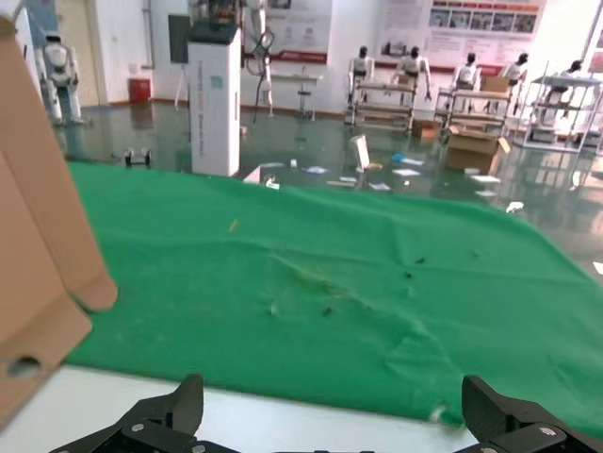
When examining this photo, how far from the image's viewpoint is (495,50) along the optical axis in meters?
5.519

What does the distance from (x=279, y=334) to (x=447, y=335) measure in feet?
0.595

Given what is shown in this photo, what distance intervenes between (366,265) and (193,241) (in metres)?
0.258

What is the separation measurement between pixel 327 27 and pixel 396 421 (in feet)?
21.818

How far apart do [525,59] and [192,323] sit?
20.994 feet

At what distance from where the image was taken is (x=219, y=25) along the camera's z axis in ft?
7.578

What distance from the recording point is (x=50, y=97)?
487.8 centimetres

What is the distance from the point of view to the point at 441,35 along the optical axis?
18.489 ft

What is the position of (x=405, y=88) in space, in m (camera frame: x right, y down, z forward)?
(1.618, -2.224, 5.828)

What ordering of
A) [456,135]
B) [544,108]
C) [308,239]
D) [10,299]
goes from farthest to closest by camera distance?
1. [544,108]
2. [456,135]
3. [308,239]
4. [10,299]

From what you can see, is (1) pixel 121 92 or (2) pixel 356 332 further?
(1) pixel 121 92

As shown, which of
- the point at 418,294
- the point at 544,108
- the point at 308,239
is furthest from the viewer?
the point at 544,108

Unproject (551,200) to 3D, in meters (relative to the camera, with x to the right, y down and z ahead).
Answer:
(2.400, -0.272, 3.536)

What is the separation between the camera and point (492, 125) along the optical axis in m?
5.529

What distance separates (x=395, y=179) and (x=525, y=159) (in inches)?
95.44

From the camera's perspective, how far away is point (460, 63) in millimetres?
5694

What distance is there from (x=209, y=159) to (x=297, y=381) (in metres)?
2.329

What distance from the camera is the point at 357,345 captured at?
37.4cm

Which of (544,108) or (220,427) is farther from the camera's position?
(544,108)

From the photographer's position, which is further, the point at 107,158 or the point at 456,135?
the point at 456,135

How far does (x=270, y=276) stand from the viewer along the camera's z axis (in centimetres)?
48.1

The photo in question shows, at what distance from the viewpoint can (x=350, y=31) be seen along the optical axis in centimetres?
592.5

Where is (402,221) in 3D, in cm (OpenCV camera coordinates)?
(18.6, -1.4, 69.1)
